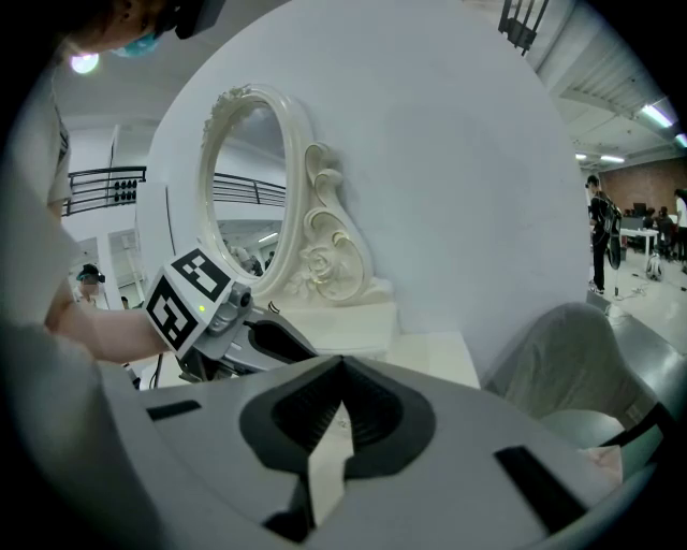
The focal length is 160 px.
The camera depth at point (330, 310) is 332 mm.
Given point (282, 243) and point (246, 350), the farther one from the lens is point (282, 243).
From the viewpoint of this photo, point (291, 304) is 393 mm away.
In the comparison between point (292, 284) and point (391, 293), the closer to the camera is point (391, 293).
The straight-line distance between point (246, 350) and point (282, 243) is 249 mm.
The distance from the camera to point (469, 330) is 272 mm.
